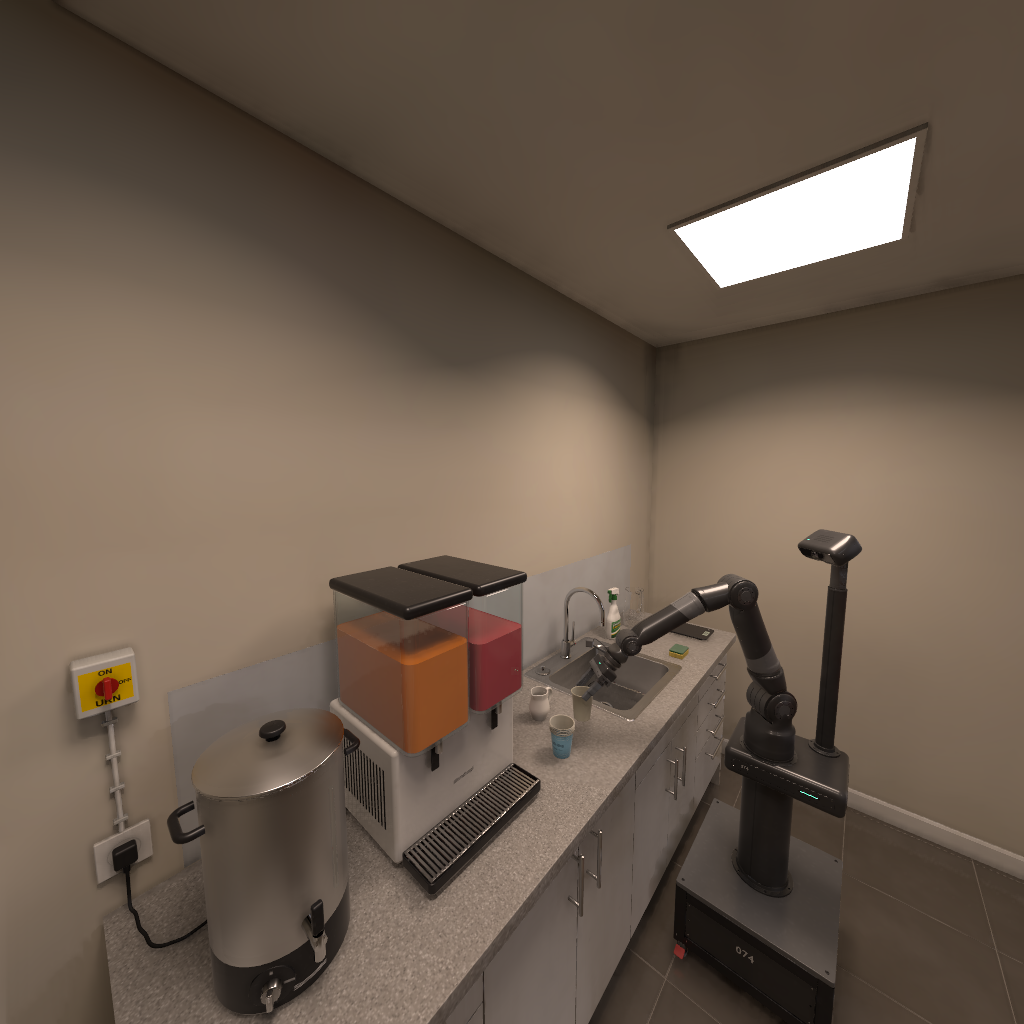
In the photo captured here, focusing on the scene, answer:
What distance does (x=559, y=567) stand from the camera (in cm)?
196.5

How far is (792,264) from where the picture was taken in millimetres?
1548

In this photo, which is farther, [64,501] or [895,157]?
[895,157]

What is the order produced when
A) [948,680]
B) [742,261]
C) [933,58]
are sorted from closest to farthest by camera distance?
[933,58]
[742,261]
[948,680]

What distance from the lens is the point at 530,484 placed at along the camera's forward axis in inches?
69.09

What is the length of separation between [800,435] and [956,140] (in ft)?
4.544

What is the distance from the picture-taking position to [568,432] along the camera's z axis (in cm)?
194.8

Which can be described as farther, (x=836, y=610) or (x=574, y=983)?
(x=836, y=610)

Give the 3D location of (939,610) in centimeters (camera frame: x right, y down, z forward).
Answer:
(200.5, 46.2, 189.0)

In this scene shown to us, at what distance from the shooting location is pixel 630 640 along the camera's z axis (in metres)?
1.314

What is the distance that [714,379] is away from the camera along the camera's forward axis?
96.11 inches

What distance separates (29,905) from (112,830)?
0.132 m

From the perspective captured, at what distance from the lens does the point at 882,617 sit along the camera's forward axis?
79.71 inches

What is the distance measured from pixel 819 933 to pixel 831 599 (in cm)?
108.1

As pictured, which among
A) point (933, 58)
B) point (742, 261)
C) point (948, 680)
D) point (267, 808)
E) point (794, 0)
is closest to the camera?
point (267, 808)

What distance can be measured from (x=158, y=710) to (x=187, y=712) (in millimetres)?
54

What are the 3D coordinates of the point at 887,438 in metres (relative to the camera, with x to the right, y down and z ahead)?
(1.826, -0.357, 1.960)

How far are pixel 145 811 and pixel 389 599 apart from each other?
0.681 m

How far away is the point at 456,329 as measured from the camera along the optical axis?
54.73 inches

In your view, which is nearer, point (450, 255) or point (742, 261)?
point (450, 255)

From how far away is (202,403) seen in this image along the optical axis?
0.878 metres

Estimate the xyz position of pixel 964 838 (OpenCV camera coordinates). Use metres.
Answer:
(2.118, 1.528, 1.887)

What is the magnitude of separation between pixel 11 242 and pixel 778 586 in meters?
3.003
